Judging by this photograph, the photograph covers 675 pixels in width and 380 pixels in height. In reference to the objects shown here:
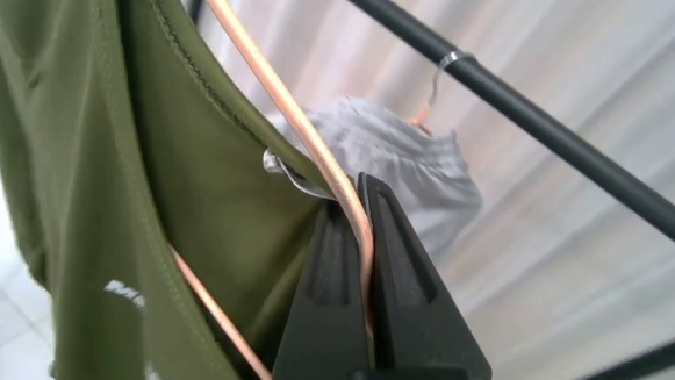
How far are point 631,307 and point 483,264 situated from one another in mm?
345

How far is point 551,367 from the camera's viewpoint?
108.5cm

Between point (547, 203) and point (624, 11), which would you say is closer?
point (624, 11)

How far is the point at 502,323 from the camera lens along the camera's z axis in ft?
3.652

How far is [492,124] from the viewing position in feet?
2.891

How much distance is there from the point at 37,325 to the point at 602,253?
1454 millimetres

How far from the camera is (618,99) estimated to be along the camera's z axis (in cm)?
74.8

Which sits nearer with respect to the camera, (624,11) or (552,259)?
(624,11)

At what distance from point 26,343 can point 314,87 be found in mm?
1036

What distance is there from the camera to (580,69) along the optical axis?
75.3cm

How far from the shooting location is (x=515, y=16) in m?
0.766

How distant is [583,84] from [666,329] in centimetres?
63.0

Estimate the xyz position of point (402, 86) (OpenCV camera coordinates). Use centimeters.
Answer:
(16.5, -26.3, 96.2)

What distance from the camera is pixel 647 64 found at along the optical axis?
27.75 inches

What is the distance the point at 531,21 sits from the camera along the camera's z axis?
0.757 m

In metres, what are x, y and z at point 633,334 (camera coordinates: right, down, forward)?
(0.739, 0.360, 0.935)

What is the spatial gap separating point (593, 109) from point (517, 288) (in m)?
0.515

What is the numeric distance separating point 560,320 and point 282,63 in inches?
41.95

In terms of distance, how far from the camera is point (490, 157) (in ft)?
3.055

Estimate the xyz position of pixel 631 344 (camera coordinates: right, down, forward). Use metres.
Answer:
(0.745, 0.392, 0.948)
